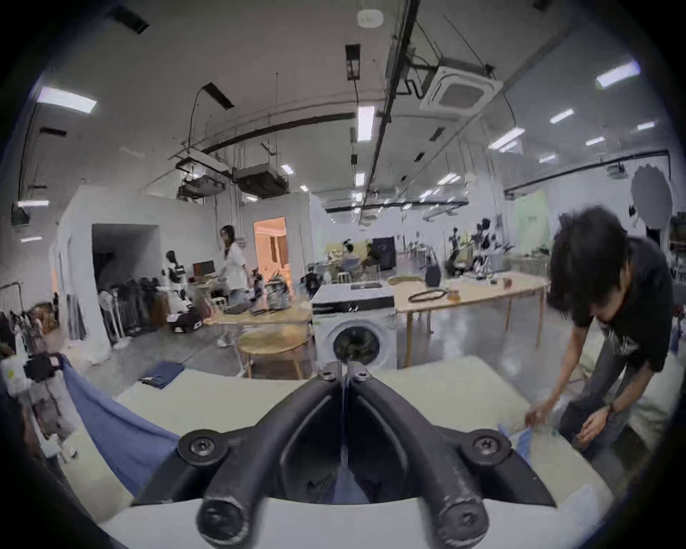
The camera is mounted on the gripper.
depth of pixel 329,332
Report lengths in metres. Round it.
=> 1.4
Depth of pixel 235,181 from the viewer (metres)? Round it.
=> 4.7
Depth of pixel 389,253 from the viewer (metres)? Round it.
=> 7.9
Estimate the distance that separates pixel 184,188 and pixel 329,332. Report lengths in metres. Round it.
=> 5.9
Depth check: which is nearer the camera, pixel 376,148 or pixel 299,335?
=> pixel 299,335
